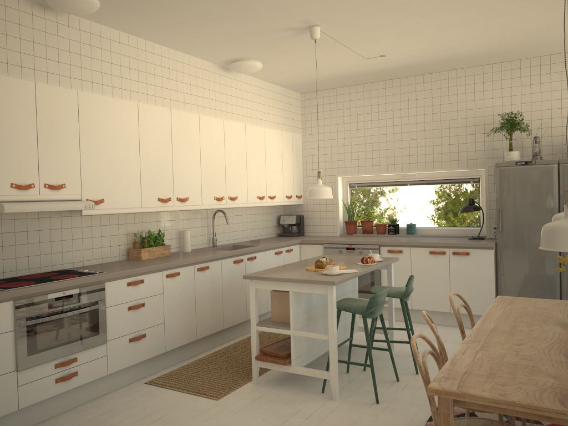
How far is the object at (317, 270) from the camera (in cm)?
403.7
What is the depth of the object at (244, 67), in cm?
520.4
